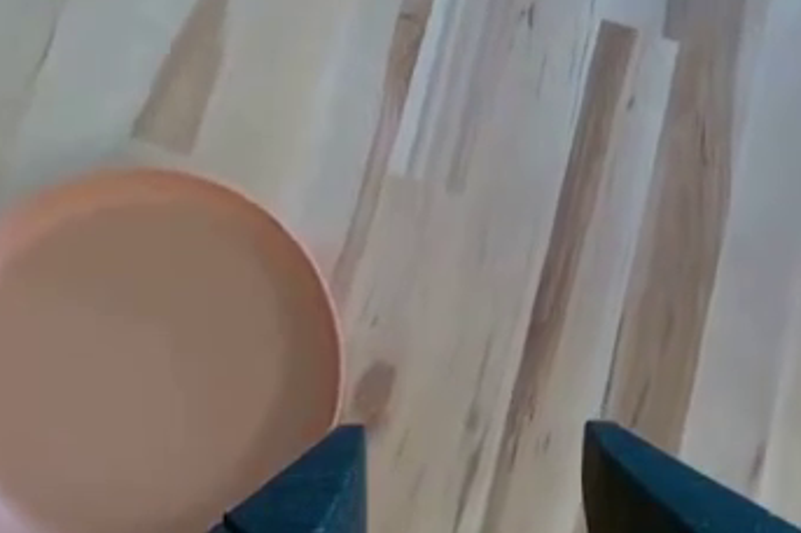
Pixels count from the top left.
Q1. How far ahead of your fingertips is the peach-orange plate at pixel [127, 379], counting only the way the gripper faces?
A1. 22.6 centimeters.

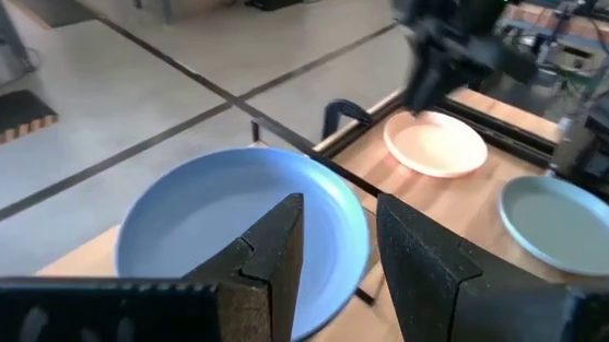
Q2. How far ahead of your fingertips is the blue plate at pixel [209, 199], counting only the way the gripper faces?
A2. 19.2 centimeters.

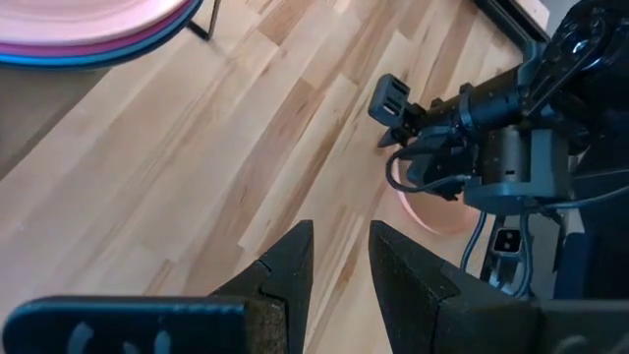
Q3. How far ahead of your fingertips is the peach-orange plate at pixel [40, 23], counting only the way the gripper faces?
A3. 7.6 centimeters.

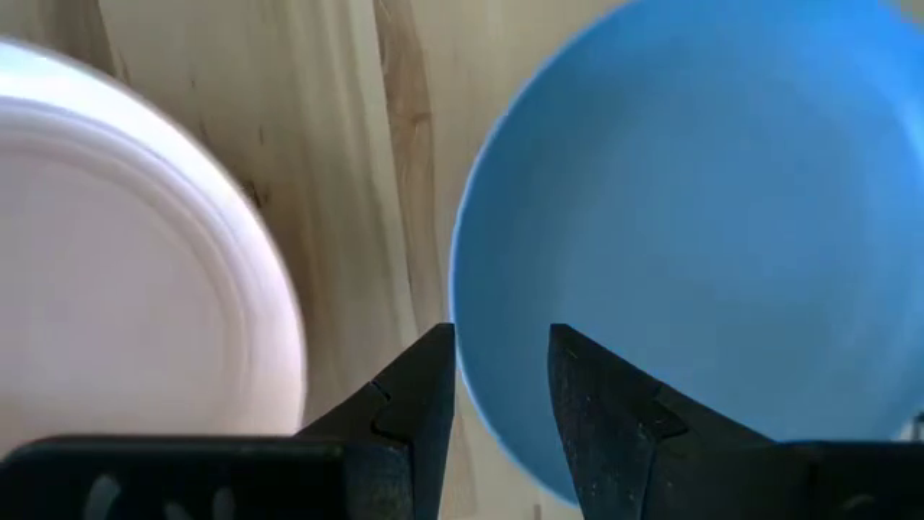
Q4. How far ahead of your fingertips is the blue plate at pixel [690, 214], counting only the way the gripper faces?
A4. 8.3 centimeters.

